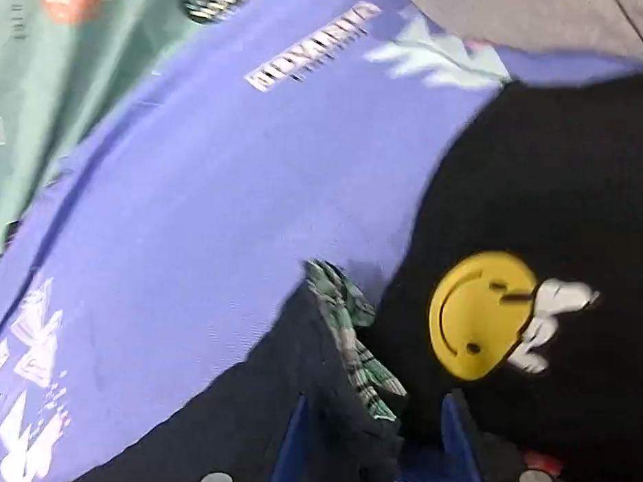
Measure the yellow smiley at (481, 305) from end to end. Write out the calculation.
Physical span: about 4.1 cm
Opposite edges: (449, 371), (507, 253)
Span in pixels = sqrt((507 - 449)^2 + (371 - 253)^2) = 131 px
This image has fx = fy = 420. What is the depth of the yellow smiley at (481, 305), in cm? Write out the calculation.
Depth = focal length * physical span / span in pixels = 420 * 4.1 / 131 = 13.1 cm
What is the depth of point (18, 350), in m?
0.370
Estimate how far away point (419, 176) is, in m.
0.266
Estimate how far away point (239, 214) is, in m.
0.320
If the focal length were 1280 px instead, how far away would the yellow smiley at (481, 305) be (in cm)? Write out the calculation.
Depth = focal length * physical span / span in pixels = 1280 * 4.1 / 131 = 40.1 cm
